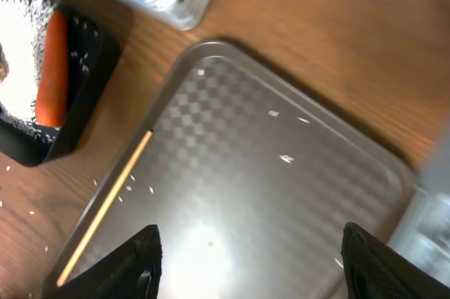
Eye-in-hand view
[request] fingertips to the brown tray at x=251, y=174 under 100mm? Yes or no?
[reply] no
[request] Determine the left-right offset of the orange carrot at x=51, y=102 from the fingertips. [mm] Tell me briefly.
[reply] Roughly 236mm left for the orange carrot.
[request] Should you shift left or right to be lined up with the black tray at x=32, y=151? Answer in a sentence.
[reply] For the black tray at x=32, y=151, it's left.
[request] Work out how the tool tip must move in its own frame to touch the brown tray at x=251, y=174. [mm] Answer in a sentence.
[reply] Shift 4mm left, 86mm down and 199mm forward.
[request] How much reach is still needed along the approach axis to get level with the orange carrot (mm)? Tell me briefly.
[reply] Still 231mm.
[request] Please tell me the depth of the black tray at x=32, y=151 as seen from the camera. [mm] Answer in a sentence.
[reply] Its depth is about 332mm.
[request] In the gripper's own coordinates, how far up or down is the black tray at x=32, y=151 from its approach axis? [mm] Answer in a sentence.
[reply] Move 71mm down.
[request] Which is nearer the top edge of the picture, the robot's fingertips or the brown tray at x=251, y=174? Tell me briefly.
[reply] The brown tray at x=251, y=174 is nearer the top of the picture than the robot's fingertips.
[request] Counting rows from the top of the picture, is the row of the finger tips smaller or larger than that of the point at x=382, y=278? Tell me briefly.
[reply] The row number is smaller for the finger tips.
